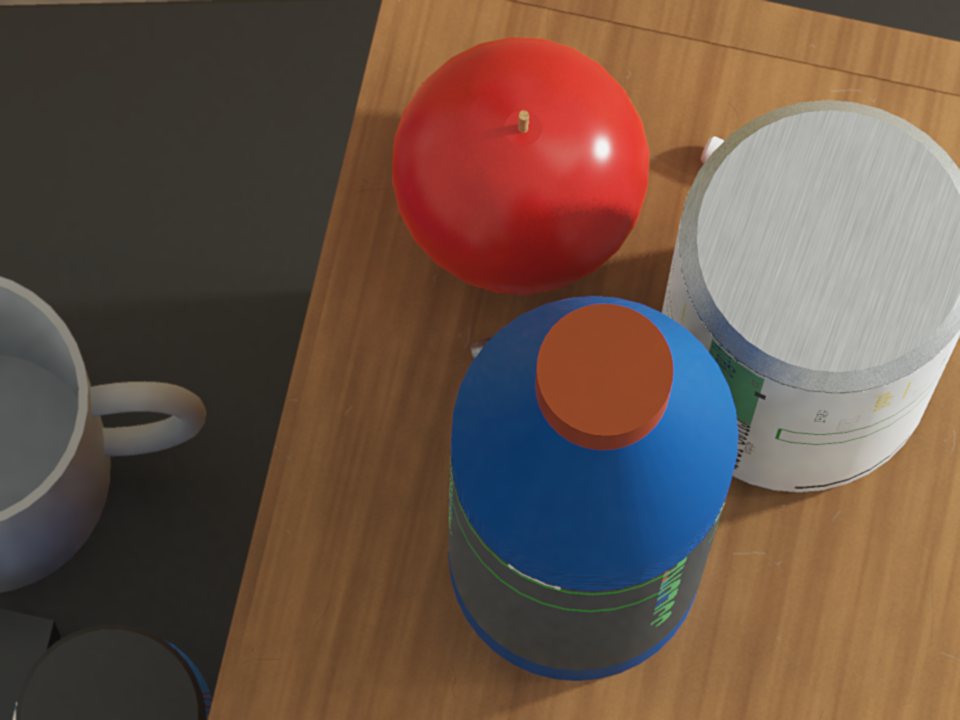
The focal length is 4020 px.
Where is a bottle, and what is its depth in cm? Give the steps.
Pixel: (586, 485)
Opposite edges: (451, 452), (717, 523)
Span in pixels = √((717 − 451)² + (523 − 452)²) = 275 px
Real span ≈ 6.5 cm
Distance from the camera = focal length × real span / span in pixels = 4020 × 6.5 / 275 = 95.0 cm
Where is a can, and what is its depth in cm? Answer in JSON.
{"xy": [822, 286], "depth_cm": 96.5}
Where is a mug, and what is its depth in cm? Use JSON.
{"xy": [47, 430], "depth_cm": 142.0}
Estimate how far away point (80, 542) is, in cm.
140.7
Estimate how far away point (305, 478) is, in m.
1.06
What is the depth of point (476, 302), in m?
1.08
